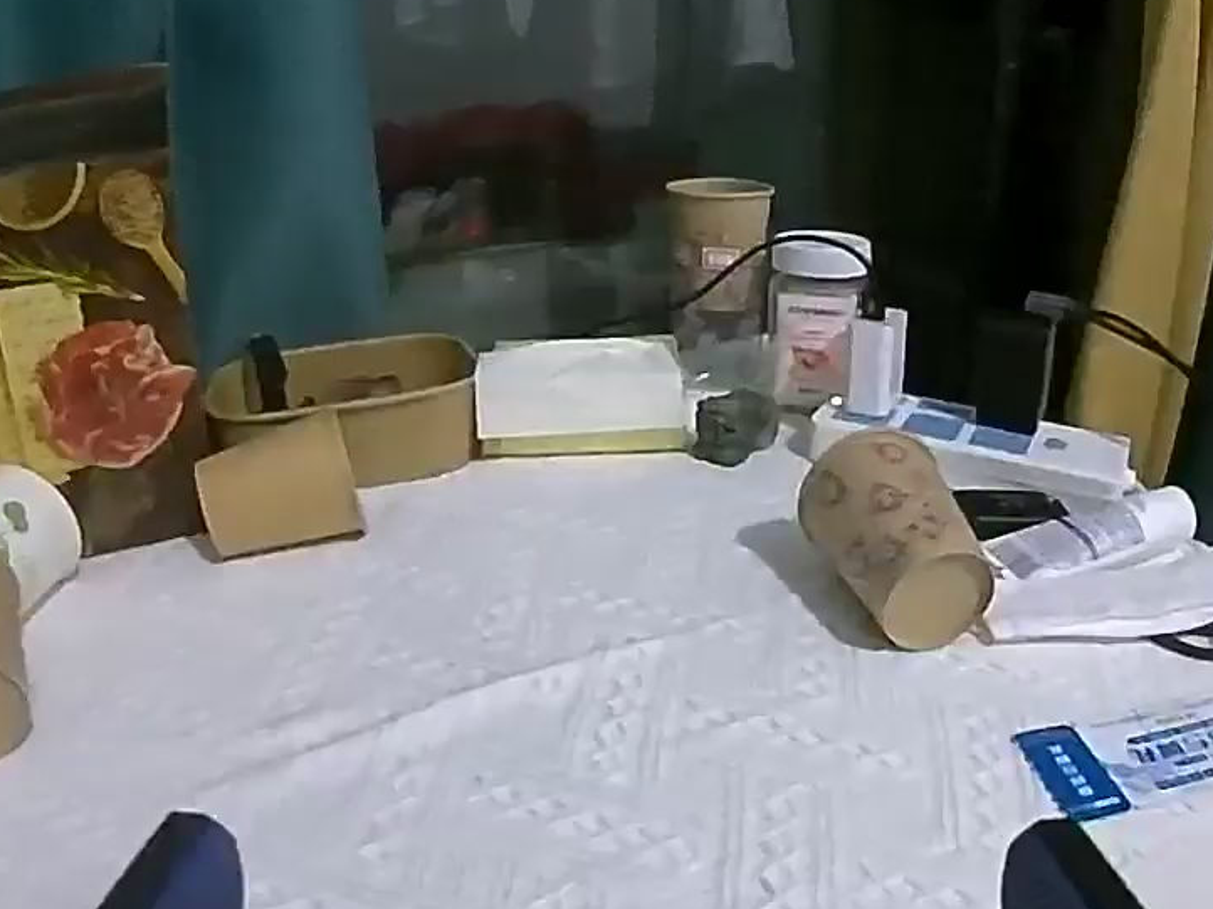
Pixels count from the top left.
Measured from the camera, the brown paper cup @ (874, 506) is 43.8 centimetres away.
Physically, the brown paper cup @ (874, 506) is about 10.1 centimetres in length.
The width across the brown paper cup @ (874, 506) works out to 6.0 centimetres.
